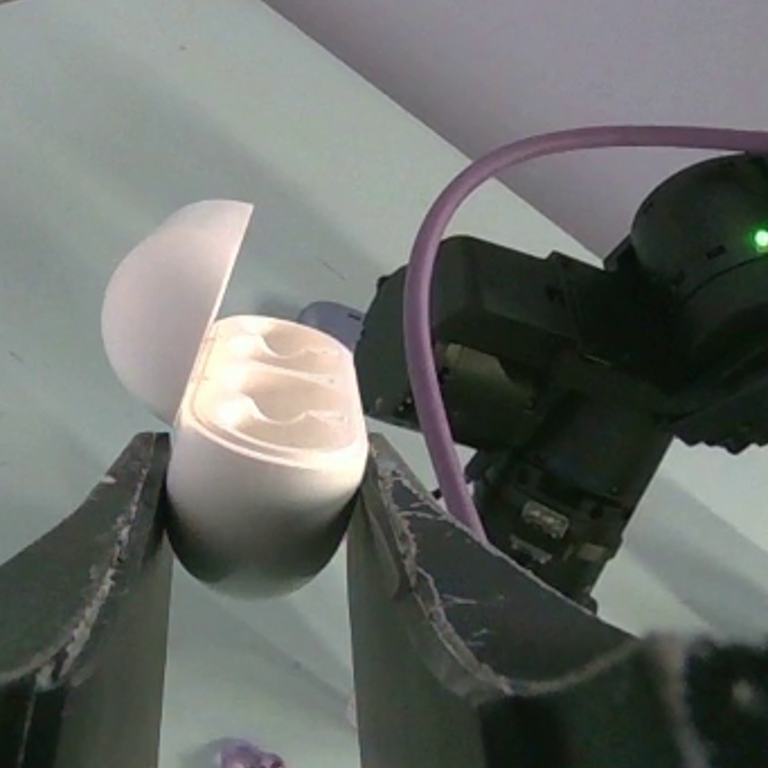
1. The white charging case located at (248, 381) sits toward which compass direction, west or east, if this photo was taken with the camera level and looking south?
east
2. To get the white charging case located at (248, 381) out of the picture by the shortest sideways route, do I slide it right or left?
left
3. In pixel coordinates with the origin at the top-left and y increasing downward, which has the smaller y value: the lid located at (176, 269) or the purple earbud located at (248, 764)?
the lid
